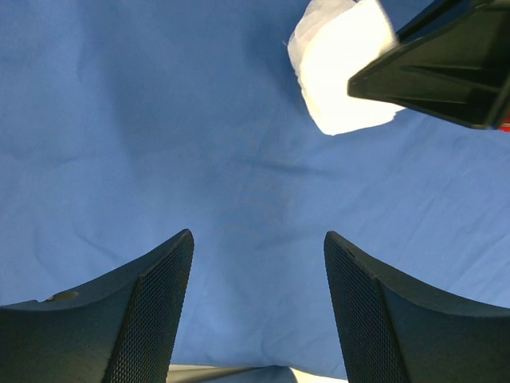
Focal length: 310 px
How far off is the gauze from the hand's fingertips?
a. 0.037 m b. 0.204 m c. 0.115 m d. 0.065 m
c
